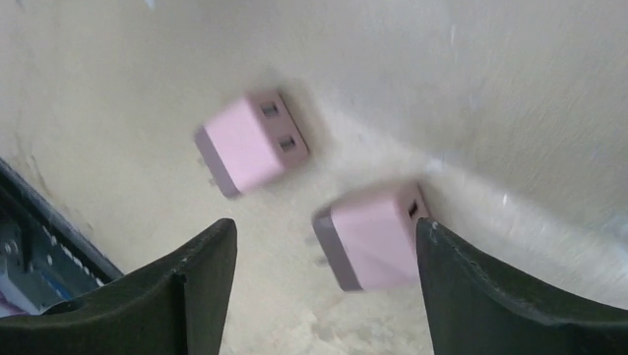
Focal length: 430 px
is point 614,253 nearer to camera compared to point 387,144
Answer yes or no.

yes

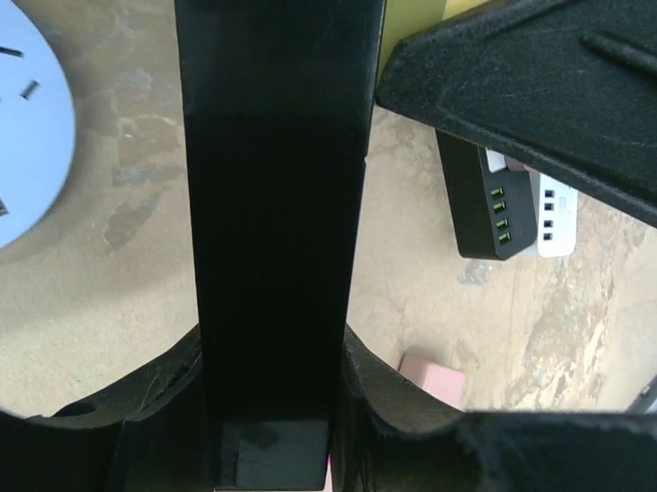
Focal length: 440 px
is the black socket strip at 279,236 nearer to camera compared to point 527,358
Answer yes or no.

yes

